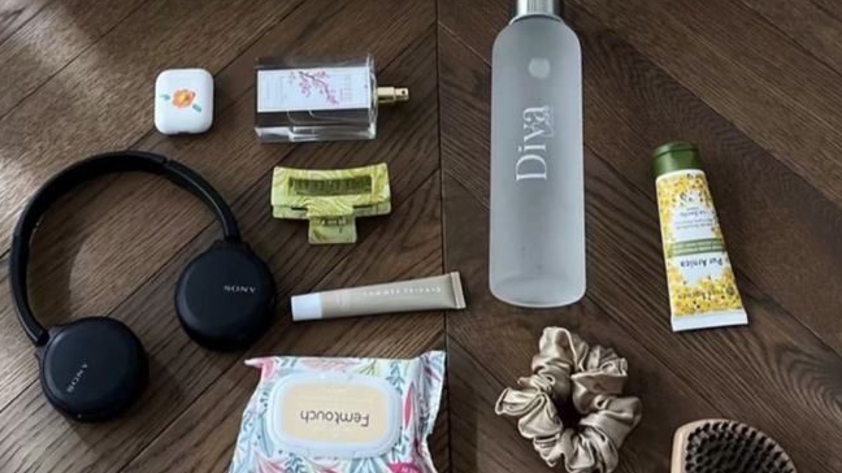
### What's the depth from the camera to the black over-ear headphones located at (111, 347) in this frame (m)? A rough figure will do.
The black over-ear headphones located at (111, 347) sits 1.36 m from the camera.

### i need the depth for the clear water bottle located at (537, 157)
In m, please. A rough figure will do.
In this image, the depth of the clear water bottle located at (537, 157) is roughly 1.43 m.

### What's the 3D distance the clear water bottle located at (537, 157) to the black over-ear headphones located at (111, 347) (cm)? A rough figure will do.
The estimated distance from the black over-ear headphones located at (111, 347) to the clear water bottle located at (537, 157) is 34 cm.

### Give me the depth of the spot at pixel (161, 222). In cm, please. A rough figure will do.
The estimated depth of the spot at pixel (161, 222) from the camera is 144 cm.

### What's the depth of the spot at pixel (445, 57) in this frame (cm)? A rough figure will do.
The distance between the lens and the spot at pixel (445, 57) is 150 cm.

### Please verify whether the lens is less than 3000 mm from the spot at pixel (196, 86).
yes

